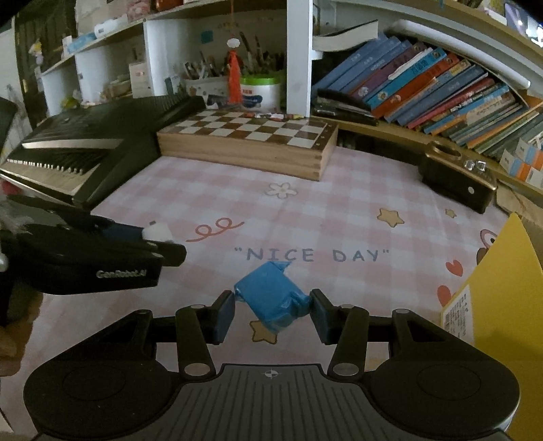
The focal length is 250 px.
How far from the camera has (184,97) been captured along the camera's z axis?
49.4 cm

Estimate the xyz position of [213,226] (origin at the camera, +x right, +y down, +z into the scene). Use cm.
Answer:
(-6.5, -0.8, 27.4)

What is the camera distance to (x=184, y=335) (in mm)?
72

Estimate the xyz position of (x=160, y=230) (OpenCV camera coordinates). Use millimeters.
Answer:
(-97, -3, 202)

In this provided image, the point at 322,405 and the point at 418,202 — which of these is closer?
the point at 322,405

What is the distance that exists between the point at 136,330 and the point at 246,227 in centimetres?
20.4

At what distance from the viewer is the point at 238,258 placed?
0.784ft

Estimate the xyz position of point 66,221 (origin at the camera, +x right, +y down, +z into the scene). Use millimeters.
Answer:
(-153, -9, 142)

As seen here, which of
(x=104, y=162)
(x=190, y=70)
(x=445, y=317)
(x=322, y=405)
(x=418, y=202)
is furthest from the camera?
(x=190, y=70)

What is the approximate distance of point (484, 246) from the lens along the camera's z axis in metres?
0.248

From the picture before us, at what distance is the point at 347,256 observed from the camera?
0.792 ft

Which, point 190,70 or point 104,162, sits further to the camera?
point 190,70

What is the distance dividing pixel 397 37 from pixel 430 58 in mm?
76

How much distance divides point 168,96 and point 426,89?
22.69 inches

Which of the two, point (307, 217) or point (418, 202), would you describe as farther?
point (418, 202)

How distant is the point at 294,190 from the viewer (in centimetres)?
32.4

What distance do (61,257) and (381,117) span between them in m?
0.551

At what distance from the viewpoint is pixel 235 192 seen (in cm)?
32.0

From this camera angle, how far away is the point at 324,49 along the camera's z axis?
36.3 cm

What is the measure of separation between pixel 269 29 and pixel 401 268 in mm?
694

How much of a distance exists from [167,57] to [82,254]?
715mm

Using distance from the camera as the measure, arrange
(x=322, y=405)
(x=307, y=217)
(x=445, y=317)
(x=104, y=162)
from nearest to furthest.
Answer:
1. (x=322, y=405)
2. (x=445, y=317)
3. (x=307, y=217)
4. (x=104, y=162)

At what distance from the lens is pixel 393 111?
1.402 ft
